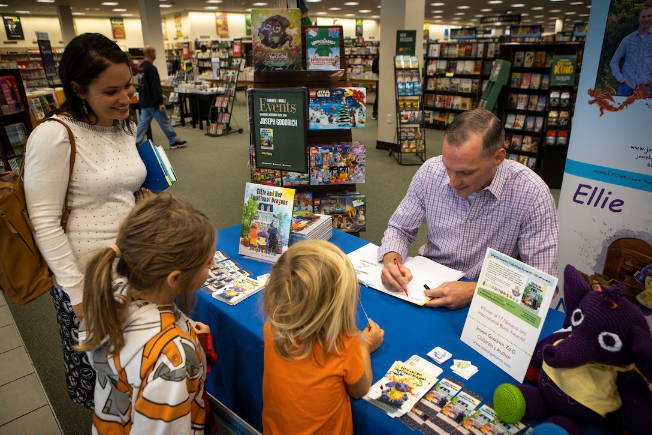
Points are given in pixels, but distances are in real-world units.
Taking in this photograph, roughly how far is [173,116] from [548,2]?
13.1 m

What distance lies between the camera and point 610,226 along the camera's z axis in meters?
2.38

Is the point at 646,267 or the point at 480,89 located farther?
the point at 480,89

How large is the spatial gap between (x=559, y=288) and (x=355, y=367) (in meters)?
2.22

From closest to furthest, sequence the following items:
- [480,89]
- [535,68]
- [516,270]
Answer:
[516,270], [535,68], [480,89]

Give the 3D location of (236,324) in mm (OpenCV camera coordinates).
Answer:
(-327, 391, 1444)

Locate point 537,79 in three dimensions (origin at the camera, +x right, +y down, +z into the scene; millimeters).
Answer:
(3245, -2111, 6070)

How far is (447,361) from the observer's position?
1.21 m

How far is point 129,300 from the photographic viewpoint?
1016 mm

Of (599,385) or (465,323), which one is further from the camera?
(465,323)

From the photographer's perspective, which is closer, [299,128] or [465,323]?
[465,323]

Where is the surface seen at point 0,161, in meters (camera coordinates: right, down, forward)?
(-3.80, -0.66, 4.63)

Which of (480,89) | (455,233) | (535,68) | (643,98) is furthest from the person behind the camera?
(480,89)

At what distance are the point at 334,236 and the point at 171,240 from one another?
118cm

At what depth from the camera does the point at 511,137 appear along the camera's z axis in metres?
6.42

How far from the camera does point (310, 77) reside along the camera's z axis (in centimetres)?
293

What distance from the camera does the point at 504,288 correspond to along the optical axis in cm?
115

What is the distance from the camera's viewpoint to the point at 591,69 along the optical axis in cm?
232

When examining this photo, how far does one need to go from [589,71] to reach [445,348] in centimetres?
204

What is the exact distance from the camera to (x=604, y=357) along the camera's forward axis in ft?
2.67

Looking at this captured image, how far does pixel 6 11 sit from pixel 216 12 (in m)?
8.45

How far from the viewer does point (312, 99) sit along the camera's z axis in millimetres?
2695

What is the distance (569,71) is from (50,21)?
23.2m
